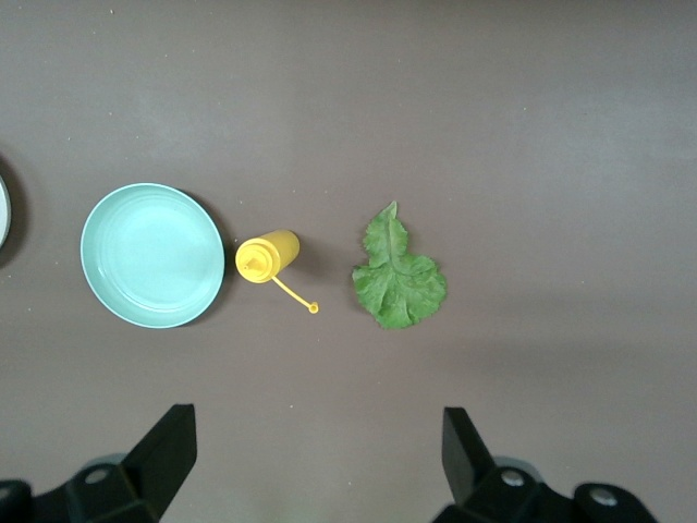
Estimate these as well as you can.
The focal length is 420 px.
> Does the lettuce leaf lie on the left-hand or right-hand side of the gripper? Return JSON.
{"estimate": "right"}
> How far is the lettuce leaf beyond where the jaws currently end, along the gripper axis? (in millimeters) Return JSON.
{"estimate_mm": 407}
